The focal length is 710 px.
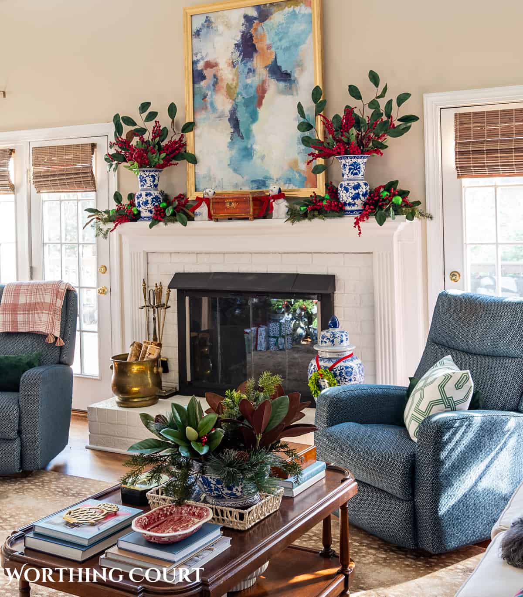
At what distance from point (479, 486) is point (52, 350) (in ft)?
8.55

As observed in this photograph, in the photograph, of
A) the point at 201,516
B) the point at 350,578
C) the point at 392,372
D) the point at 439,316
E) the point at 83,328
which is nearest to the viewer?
the point at 201,516

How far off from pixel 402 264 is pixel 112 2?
276 cm

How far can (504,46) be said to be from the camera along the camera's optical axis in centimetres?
388

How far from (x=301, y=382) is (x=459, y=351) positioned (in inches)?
52.7

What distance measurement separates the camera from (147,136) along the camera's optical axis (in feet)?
16.2

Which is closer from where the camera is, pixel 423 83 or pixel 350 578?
pixel 350 578

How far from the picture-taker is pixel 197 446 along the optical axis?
2041mm

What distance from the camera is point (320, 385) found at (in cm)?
390

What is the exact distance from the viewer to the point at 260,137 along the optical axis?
452cm

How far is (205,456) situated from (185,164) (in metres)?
3.09

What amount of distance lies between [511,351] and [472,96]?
1592 mm

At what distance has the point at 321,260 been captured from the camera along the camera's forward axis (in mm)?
4371

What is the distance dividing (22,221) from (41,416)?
2155 mm

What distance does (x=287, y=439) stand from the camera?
4.12 metres

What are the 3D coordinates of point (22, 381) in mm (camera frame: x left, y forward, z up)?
(1312, 3885, -456)

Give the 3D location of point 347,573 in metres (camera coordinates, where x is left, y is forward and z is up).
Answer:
(-0.30, 2.50, -0.97)

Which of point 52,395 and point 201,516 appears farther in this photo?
point 52,395

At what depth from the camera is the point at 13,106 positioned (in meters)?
5.45

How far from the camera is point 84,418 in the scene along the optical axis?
5297 mm

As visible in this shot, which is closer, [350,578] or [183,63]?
[350,578]

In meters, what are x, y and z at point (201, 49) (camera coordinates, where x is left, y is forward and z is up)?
(0.39, 4.65, 1.64)

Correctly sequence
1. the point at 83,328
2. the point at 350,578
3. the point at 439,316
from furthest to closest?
the point at 83,328 > the point at 439,316 > the point at 350,578
